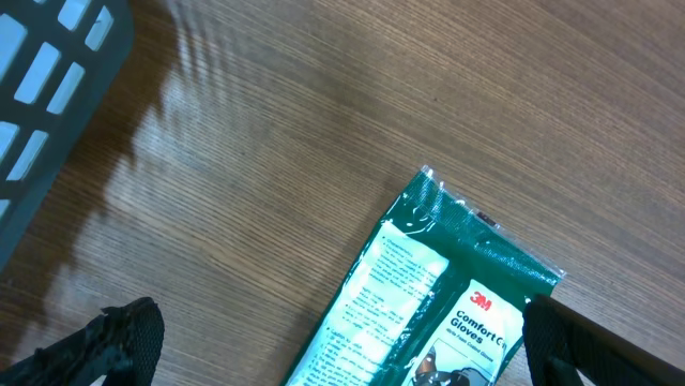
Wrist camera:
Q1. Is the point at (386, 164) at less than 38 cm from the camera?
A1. Yes

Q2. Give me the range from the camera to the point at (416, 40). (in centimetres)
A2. 25.4 cm

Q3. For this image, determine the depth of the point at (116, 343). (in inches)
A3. 2.9 in

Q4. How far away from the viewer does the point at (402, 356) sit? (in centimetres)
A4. 23.2 cm

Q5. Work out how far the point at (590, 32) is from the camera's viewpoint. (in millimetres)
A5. 276 mm

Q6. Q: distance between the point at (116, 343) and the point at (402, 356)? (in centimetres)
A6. 19.7 cm

